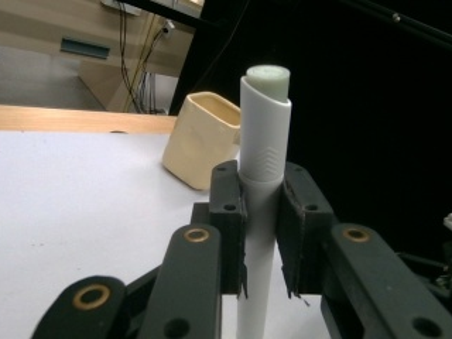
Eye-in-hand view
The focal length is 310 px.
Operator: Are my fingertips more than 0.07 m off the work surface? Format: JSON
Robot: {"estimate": true}
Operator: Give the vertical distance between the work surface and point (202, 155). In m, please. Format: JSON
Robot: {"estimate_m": 0.056}
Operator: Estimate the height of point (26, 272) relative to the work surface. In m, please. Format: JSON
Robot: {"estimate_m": 0.000}
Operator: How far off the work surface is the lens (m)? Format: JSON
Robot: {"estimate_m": 0.232}
